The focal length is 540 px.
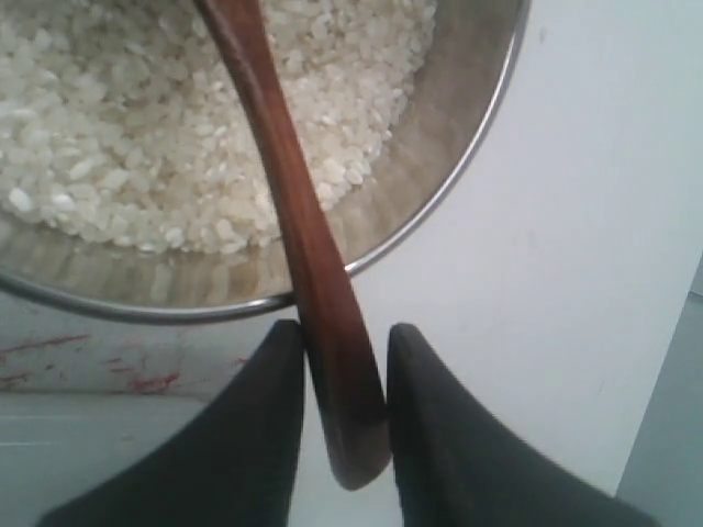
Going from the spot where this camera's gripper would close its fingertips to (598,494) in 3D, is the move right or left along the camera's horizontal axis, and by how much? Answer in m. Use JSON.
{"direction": "right", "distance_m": 0.030}

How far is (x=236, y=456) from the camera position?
0.073 metres

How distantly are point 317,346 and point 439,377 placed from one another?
23 mm

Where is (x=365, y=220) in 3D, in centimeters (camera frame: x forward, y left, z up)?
(13.1, -0.4, 0.5)

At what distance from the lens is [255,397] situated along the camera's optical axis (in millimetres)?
90

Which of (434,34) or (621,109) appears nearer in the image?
(434,34)

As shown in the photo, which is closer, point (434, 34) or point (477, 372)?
point (434, 34)

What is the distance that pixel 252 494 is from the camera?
0.072m

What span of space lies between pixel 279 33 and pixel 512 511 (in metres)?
0.104

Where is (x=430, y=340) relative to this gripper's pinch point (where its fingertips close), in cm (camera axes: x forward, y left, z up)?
(11.4, -3.5, -1.2)

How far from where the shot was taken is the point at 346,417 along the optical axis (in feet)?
0.334

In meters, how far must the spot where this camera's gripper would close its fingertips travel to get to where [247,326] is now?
0.070

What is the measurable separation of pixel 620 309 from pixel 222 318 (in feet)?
0.933

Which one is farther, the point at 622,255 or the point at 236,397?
the point at 622,255

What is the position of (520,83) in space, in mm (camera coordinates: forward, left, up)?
(225, -70, 64)

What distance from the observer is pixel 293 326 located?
0.116m

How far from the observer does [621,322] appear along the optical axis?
1.069ft

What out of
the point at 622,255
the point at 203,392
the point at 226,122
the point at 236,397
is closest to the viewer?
the point at 236,397

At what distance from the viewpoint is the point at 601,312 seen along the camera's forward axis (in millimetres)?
310

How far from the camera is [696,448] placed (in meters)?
0.385

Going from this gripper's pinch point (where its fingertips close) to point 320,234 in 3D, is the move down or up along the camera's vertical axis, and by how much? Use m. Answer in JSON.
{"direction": "up", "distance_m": 0.033}

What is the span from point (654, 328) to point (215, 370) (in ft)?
0.974

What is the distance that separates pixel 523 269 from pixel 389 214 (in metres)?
0.150

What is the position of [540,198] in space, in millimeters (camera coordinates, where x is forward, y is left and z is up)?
(252, -88, 19)

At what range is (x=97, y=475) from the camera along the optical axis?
0.165 metres

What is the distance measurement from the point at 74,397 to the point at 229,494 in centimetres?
11.3

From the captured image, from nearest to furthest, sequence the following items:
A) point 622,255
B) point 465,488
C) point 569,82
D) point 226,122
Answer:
point 465,488, point 226,122, point 569,82, point 622,255
